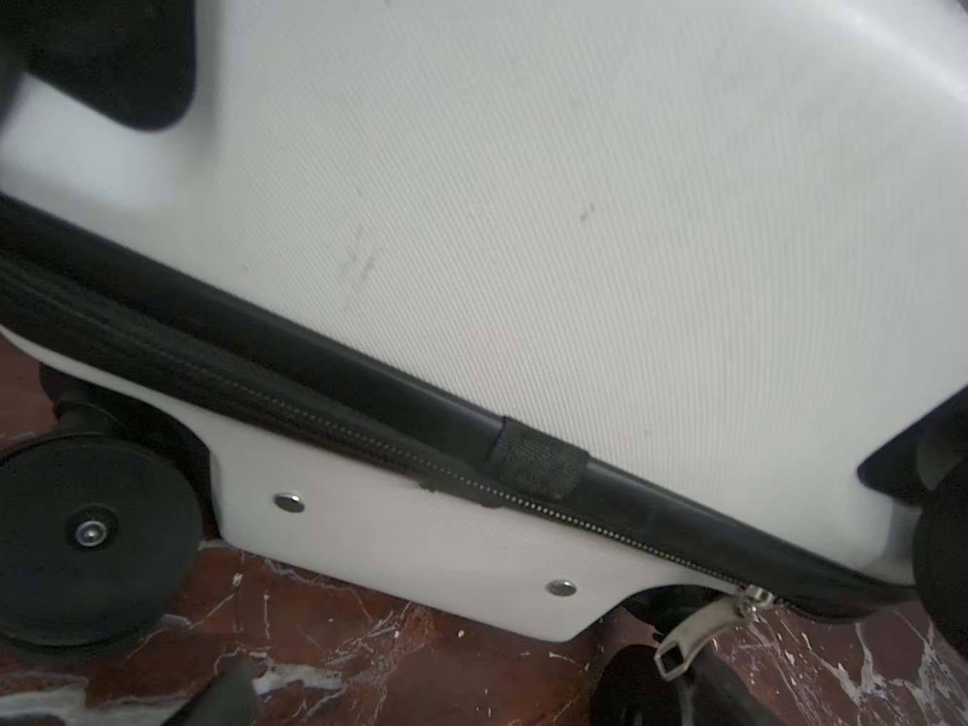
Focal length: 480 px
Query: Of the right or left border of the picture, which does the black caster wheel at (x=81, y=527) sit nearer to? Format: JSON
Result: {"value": "left"}
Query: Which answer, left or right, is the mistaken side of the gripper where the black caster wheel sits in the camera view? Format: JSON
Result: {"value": "right"}
